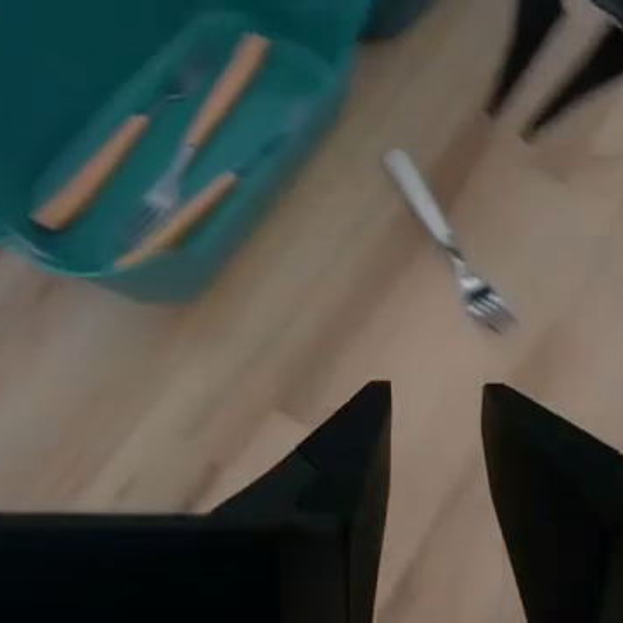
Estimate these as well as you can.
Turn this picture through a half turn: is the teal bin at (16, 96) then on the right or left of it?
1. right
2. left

1. right

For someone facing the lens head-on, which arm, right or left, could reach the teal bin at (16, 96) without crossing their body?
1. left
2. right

2. right

